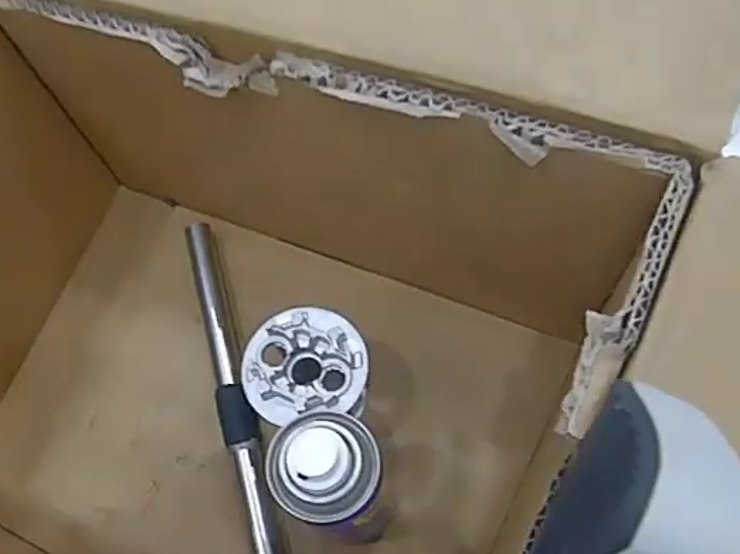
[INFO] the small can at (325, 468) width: 1.6 inches
